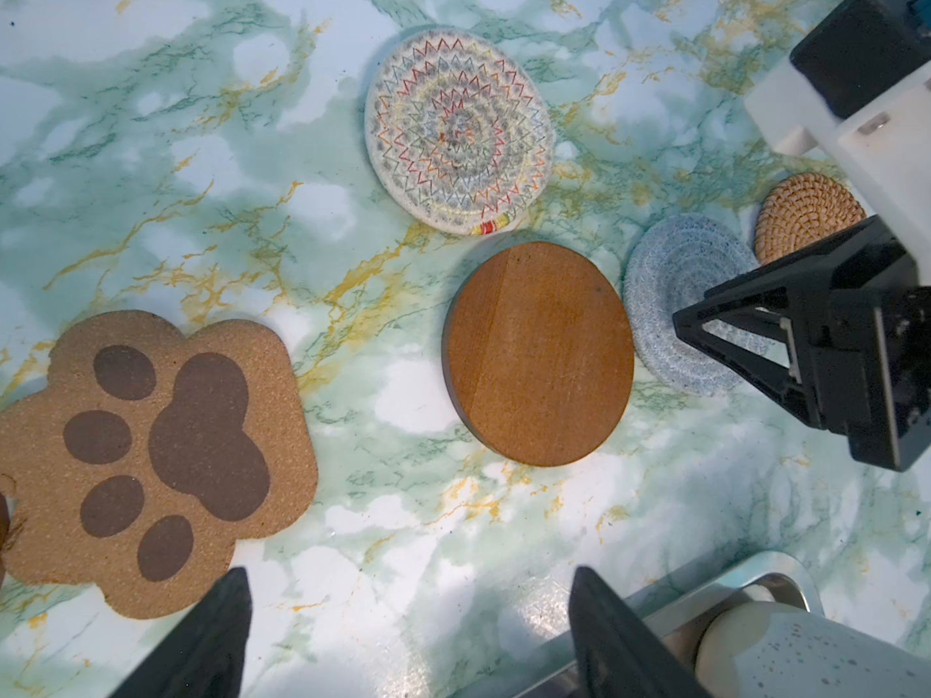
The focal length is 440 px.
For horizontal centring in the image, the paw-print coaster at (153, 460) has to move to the right.
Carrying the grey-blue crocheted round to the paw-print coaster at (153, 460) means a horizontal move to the left in the frame.
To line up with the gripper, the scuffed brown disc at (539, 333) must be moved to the left in this image.
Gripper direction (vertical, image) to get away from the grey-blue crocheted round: down.
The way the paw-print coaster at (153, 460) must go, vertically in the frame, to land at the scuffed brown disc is up.
